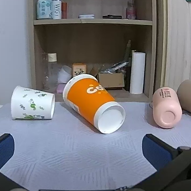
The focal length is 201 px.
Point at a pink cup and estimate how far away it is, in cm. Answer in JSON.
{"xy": [167, 108], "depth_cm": 36.1}
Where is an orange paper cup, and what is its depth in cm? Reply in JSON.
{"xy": [93, 103], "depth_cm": 37.4}
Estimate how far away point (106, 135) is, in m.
0.364
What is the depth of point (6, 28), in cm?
108.8
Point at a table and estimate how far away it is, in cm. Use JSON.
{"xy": [73, 159], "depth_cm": 29.3}
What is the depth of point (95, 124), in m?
0.362
